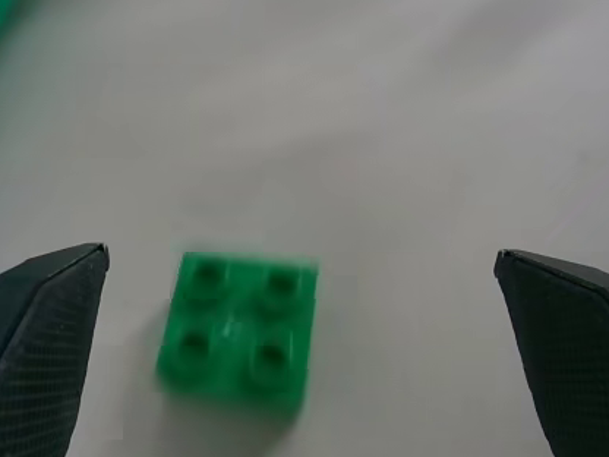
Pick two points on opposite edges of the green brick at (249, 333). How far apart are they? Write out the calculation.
Real size: about 3.3 cm
Opposite edges: (167, 324), (310, 340)
Apparent size = sqrt((310 - 167)^2 + (340 - 324)^2) = 144 px
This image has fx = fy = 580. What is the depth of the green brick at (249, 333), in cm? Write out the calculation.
Depth = focal length * real size / apparent size = 580 * 3.3 / 144 = 13.3 cm
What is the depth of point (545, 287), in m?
0.087
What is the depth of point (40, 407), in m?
0.071
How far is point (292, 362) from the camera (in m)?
0.129
